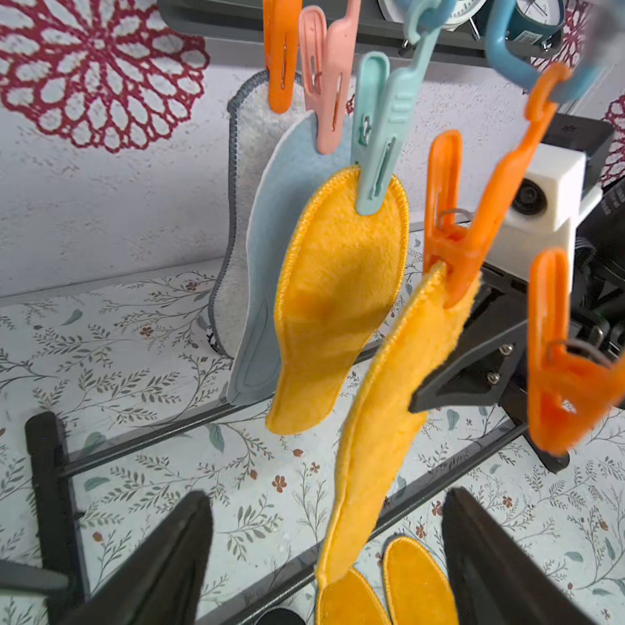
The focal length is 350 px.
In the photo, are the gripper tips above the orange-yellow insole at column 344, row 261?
No
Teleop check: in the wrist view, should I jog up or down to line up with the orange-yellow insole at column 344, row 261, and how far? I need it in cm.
Up: 2.1 centimetres
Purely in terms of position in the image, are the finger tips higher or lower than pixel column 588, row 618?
Higher
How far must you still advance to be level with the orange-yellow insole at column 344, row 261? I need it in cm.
12.6 centimetres
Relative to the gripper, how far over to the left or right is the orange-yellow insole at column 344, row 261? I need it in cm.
Right: 0.5 centimetres
